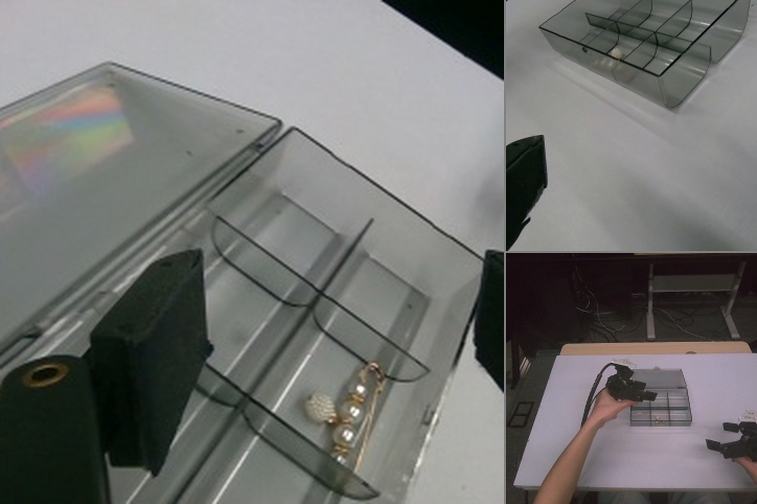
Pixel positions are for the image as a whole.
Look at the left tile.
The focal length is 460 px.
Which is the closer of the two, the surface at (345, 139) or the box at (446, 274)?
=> the box at (446, 274)
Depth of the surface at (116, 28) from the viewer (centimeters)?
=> 31 centimeters
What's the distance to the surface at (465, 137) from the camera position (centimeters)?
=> 35 centimeters
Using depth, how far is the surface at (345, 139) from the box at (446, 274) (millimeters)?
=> 125 millimeters
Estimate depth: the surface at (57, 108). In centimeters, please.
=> 26 centimeters
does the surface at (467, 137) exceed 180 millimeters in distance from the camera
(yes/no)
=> yes
